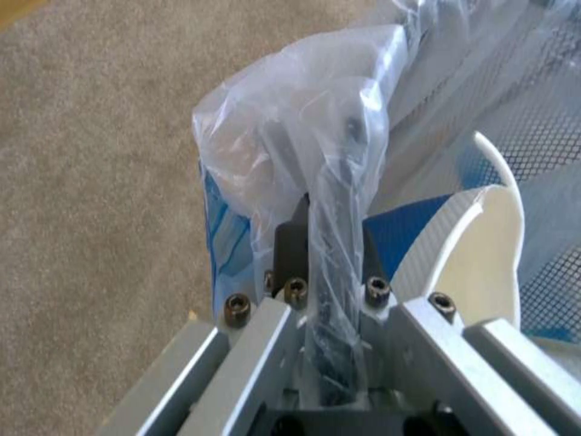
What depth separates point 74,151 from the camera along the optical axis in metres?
0.429

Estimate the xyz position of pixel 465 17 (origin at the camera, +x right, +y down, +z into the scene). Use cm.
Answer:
(10.1, -8.7, 16.7)

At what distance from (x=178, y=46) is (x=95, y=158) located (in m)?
0.224

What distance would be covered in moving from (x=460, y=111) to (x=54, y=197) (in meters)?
0.485

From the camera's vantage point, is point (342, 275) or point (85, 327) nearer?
point (342, 275)

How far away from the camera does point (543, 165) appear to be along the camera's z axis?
192 millimetres

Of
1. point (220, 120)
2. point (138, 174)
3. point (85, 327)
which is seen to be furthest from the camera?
point (138, 174)

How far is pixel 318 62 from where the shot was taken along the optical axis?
137 millimetres

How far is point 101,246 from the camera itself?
40.5 cm

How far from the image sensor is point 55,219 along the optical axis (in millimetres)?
395

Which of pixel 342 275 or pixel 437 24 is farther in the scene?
pixel 437 24

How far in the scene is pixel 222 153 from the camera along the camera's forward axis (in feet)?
0.478

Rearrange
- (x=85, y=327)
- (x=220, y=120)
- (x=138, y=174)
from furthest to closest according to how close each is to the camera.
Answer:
1. (x=138, y=174)
2. (x=85, y=327)
3. (x=220, y=120)

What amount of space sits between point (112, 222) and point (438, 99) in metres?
0.423

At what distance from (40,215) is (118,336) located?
0.530ft

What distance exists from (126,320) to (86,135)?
22.1cm

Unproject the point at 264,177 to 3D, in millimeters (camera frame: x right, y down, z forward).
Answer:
(-12, -15, 142)

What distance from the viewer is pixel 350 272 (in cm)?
10.1

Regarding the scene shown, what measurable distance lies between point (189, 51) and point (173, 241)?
0.286 meters

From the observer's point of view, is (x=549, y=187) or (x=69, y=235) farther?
(x=69, y=235)

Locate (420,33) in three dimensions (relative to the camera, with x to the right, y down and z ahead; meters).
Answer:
(0.071, -0.076, 0.158)

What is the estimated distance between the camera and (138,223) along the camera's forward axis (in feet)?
1.415

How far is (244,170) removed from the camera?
0.475ft
